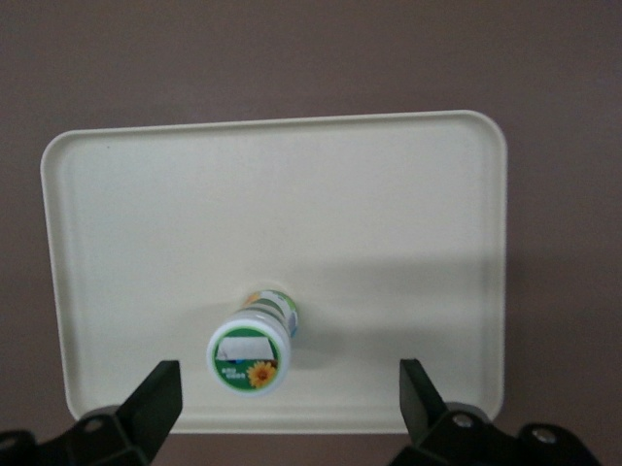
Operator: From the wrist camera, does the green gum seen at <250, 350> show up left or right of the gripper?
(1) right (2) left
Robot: (2)
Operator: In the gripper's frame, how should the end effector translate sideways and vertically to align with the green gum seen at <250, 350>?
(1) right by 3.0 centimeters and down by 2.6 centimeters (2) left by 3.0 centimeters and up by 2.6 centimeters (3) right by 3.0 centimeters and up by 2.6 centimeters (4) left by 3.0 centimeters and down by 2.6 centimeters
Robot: (4)
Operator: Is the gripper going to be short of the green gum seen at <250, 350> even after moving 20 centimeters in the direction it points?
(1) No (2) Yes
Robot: (1)
